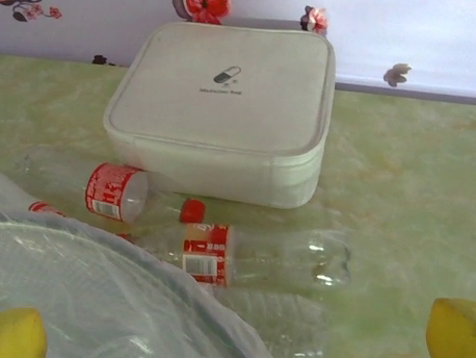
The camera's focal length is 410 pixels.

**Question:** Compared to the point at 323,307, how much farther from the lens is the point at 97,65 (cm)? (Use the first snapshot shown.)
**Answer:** Close to 25.7 centimetres.

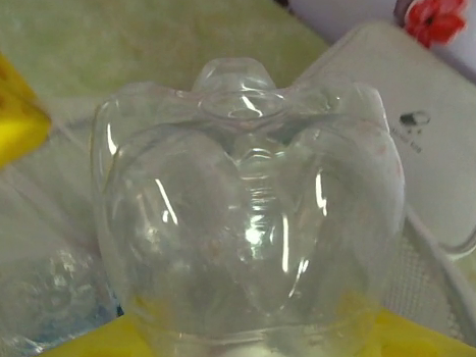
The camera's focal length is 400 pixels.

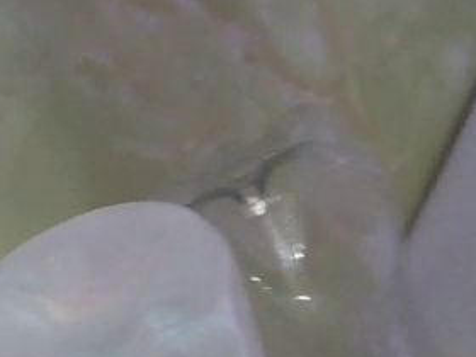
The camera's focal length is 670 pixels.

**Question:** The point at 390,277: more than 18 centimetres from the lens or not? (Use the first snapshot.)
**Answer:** yes

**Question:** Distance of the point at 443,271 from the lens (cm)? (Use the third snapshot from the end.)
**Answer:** It's roughly 43.0 centimetres from the lens.

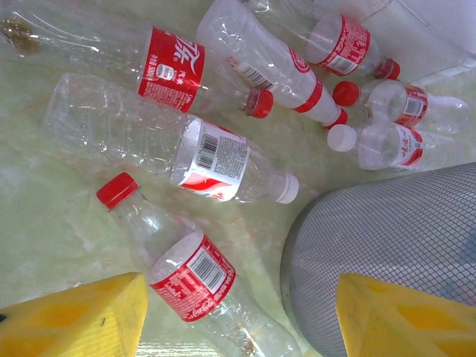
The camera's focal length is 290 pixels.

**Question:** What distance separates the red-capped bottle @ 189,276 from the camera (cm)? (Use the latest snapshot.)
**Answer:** That's 22.9 centimetres.

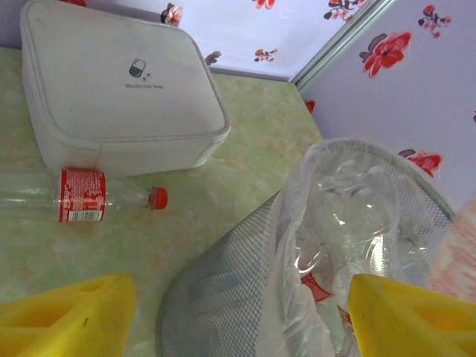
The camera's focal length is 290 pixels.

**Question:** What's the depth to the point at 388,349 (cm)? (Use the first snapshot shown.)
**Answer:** Depth: 38.7 centimetres.

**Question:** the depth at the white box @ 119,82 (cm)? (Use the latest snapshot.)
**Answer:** The camera is 38.4 centimetres from the white box @ 119,82.

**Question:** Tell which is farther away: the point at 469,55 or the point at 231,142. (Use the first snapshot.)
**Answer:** The point at 469,55 sits farther back.

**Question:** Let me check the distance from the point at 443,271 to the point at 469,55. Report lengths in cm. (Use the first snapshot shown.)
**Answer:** Best guess: 29.9 centimetres.

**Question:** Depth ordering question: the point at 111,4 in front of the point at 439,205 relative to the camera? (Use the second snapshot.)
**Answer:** no

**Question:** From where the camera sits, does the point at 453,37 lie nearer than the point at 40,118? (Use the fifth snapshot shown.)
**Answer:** no

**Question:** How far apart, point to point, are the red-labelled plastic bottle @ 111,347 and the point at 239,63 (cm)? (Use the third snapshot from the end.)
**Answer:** My estimate is 12.6 centimetres.

